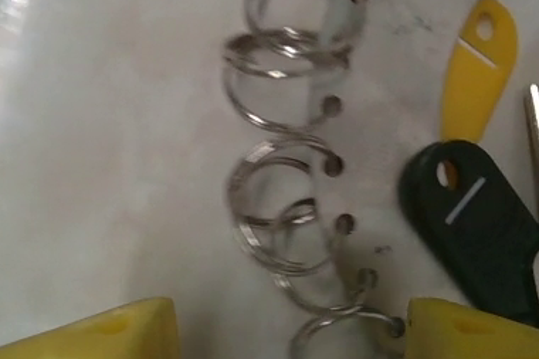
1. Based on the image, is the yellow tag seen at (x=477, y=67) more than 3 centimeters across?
No
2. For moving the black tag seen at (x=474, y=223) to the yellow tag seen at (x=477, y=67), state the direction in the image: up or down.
Up
